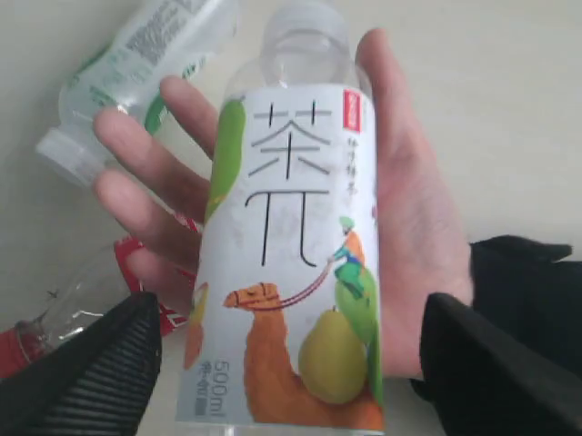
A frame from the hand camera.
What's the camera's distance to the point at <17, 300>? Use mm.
314 mm
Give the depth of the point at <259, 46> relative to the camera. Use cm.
39.0 cm
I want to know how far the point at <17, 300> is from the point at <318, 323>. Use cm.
28.4 cm
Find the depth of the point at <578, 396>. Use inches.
2.8 in
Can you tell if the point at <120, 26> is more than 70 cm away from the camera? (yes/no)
no
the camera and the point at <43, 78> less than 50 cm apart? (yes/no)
yes
